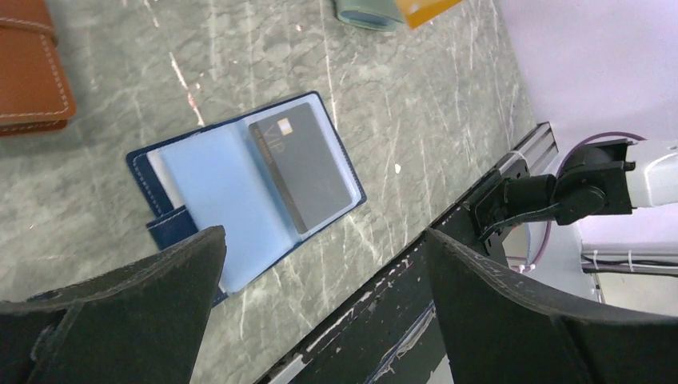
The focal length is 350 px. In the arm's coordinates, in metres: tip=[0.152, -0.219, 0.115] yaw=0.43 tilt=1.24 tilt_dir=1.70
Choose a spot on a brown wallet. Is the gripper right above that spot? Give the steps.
Brown wallet: pixel (36, 98)
Going straight down, the gripper lands at: (236, 245)
Gap right in the picture ≈ -0.104 m
Gap up in the picture ≈ 0.058 m
Picture right, in the arm's axes = (cos(yaw), sin(yaw)) = (cos(0.43), sin(0.43)) = (0.909, 0.417)
Picture up, in the arm's axes = (-sin(yaw), cos(yaw)) = (-0.417, 0.909)
Move = gap right × picture right + gap up × picture up = -0.104 × (0.909, 0.417) + 0.058 × (-0.417, 0.909) = (-0.119, 0.009) m
New position = tip + move = (0.152, -0.219) + (-0.119, 0.009) = (0.033, -0.210) m
Distance to move = √((-0.119)² + 0.009²) = 0.119 m
Lined up (within 0.02 m)? 0.119 ≥ 0.02, so no
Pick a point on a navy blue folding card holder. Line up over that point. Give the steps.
Navy blue folding card holder: pixel (253, 175)
Going straight down, the gripper lands at: (236, 245)
Gap right in the picture ≈ 0.009 m
Gap up in the picture ≈ 0.048 m
Picture right, in the arm's axes = (cos(yaw), sin(yaw)) = (cos(0.43), sin(0.43)) = (0.909, 0.417)
Picture up, in the arm's axes = (-sin(yaw), cos(yaw)) = (-0.417, 0.909)
Move = gap right × picture right + gap up × picture up = 0.009 × (0.909, 0.417) + 0.048 × (-0.417, 0.909) = (-0.012, 0.047) m
New position = tip + move = (0.152, -0.219) + (-0.012, 0.047) = (0.140, -0.172) m
Distance to move = √((-0.012)² + 0.047²) = 0.049 m
Lined up before the move (within 0.02 m)? 0.049 ≥ 0.02, so no
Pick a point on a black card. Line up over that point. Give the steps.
Black card: pixel (288, 135)
Going straight down, the gripper lands at: (236, 245)
Gap right in the picture ≈ 0.032 m
Gap up in the picture ≈ 0.081 m
Picture right, in the arm's axes = (cos(yaw), sin(yaw)) = (cos(0.43), sin(0.43)) = (0.909, 0.417)
Picture up, in the arm's axes = (-sin(yaw), cos(yaw)) = (-0.417, 0.909)
Move = gap right × picture right + gap up × picture up = 0.032 × (0.909, 0.417) + 0.081 × (-0.417, 0.909) = (-0.005, 0.087) m
New position = tip + move = (0.152, -0.219) + (-0.005, 0.087) = (0.147, -0.132) m
Distance to move = √((-0.005)² + 0.087²) = 0.087 m
Lined up before the move (within 0.02 m)? 0.087 ≥ 0.02, so no
